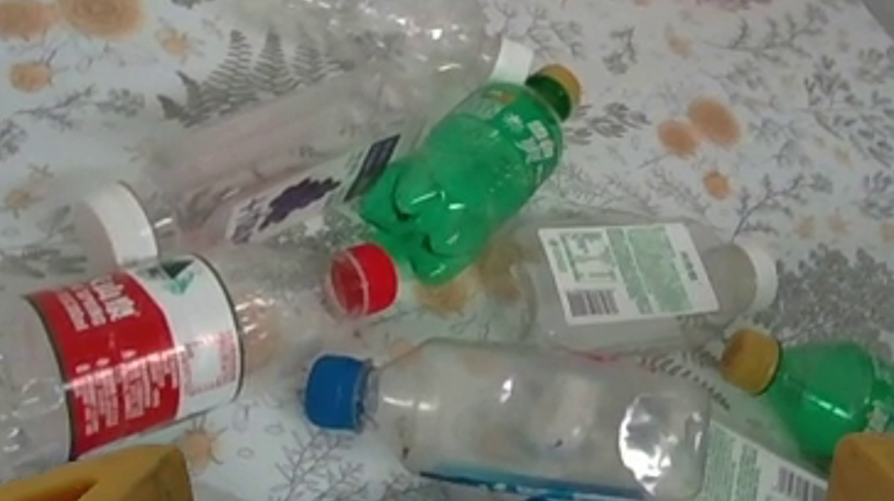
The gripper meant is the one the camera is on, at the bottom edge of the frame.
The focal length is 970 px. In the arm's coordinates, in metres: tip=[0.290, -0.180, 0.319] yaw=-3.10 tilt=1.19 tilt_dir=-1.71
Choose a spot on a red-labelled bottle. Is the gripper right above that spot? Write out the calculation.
Red-labelled bottle: at (109, 362)
Going straight down, the gripper lands: below the picture
Offset right in the picture ≈ -0.045 m
Offset up in the picture ≈ 0.122 m
Picture right, in the arm's axes = (cos(yaw), sin(yaw)) = (cos(-3.10), sin(-3.10)) = (-0.999, -0.042)
Picture up, in the arm's axes = (-sin(yaw), cos(yaw)) = (0.042, -0.999)
Move = offset right × picture right + offset up × picture up = -0.045 × (-0.999, -0.042) + 0.122 × (0.042, -0.999) = (0.050, -0.120) m
Target = tip + move = (0.290, -0.180) + (0.050, -0.120) = (0.340, -0.300) m
Distance to move = √(0.050² + (-0.120)²) = 0.130 m
Lined up (within 0.02 m)? 0.130 ≥ 0.02, so no
